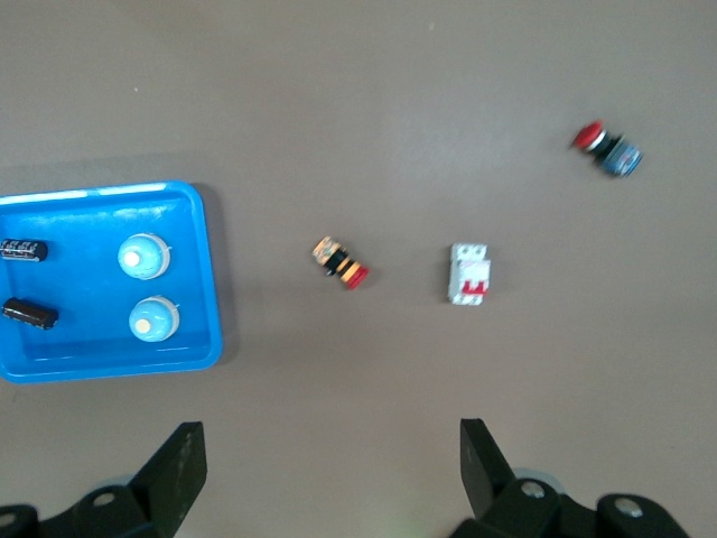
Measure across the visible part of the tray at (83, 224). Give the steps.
True size ~ 26.4 cm
Edge pixels: (97, 188), (112, 376)
Size in the image = sqrt((112 - 97)**2 + (376 - 188)**2) = 189 px
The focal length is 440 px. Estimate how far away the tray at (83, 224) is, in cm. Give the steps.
Distance from the camera = focal length * true size / size in the image = 440 * 26.4 / 189 = 61.5 cm
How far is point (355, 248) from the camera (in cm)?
60.8
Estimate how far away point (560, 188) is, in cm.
59.0
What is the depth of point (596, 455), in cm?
64.9
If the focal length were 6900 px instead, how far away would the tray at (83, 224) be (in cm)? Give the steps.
Distance from the camera = focal length * true size / size in the image = 6900 * 26.4 / 189 = 963.8 cm
